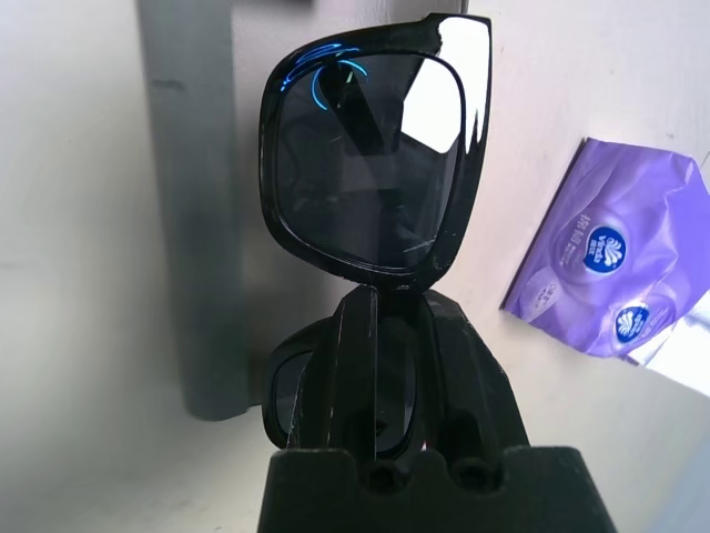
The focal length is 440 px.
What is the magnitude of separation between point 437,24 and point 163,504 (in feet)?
0.705

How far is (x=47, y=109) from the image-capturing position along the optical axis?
0.399 feet

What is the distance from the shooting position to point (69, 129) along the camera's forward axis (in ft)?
0.414

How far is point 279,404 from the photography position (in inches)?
5.31

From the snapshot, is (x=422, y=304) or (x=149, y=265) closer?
(x=422, y=304)

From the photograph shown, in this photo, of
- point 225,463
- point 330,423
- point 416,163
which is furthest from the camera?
point 225,463

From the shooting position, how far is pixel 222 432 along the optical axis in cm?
19.8

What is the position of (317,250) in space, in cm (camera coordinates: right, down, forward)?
(-0.8, -0.4, 11.5)

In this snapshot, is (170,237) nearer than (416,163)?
No

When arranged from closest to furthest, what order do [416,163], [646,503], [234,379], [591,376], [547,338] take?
[416,163] → [234,379] → [547,338] → [591,376] → [646,503]

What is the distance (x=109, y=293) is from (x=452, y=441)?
12.5cm

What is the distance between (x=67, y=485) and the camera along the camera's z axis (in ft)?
0.545

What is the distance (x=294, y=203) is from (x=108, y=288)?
8.2cm

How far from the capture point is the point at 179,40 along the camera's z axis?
0.115 metres

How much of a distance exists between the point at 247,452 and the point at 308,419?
148mm

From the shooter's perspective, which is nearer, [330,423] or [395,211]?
[330,423]

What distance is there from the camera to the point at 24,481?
0.157 metres

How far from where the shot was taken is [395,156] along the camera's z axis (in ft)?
0.350

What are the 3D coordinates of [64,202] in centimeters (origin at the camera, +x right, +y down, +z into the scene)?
(-8.7, -1.9, 13.2)

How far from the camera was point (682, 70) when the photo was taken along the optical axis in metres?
0.299

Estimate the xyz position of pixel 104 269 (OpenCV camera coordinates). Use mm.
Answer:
(-82, 1, 145)

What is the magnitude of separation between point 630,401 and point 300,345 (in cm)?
52.8

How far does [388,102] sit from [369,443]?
0.242 feet
